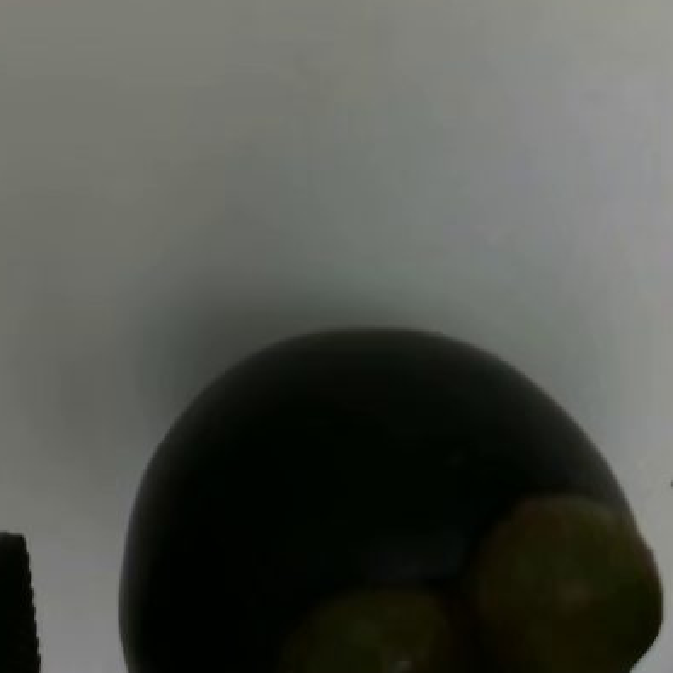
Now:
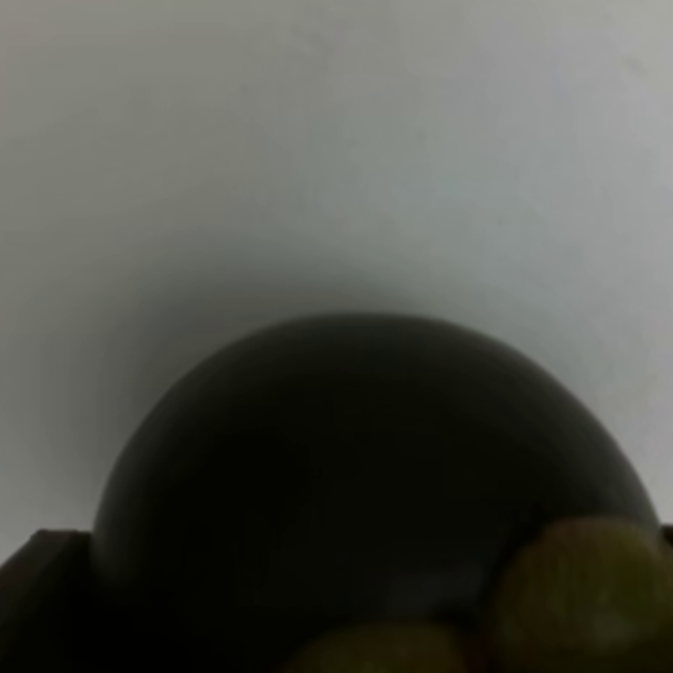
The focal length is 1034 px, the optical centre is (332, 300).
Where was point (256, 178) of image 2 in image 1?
[263, 220]
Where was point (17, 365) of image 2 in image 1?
[63, 397]
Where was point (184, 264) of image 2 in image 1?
[205, 300]
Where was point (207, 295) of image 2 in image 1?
[225, 327]
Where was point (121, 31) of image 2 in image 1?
[139, 101]
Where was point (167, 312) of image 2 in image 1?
[192, 344]
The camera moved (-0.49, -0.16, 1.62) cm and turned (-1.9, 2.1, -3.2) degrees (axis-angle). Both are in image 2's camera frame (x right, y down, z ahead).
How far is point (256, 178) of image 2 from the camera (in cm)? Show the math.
Match in image 1: (263, 220)
Lens distortion: small
Corrected for the turn = (263, 220) rotated by (1.9, -2.1, 3.2) degrees = (230, 180)
Parallax in x = 230 - 256 = -26 px
Pixels from centre = 230 - 332 = -102 px
Depth = (focal length × move right - pixels from centre × move ahead) / parallax = (1034 × (-0.49) - (-102) × 1.62) / (-26) = (-506.66 - (-165.24)) / (-26) = -341.42 / (-26) = 13.1 cm
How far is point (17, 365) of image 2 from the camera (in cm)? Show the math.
Match in image 1: (63, 397)
Lens distortion: small
Corrected for the turn = (63, 397) rotated by (1.9, -2.1, 3.2) degrees = (19, 347)
Parallax in y = 347 - 365 = -18 px
Pixels from centre = 347 - 300 = 47 px
Depth = (focal length × move down - pixels from centre × move ahead) / parallax = (1034 × (-0.16) - 47 × 1.62) / (-18) = (-165.44 - 76.14) / (-18) = -241.58 / (-18) = 13.4 cm
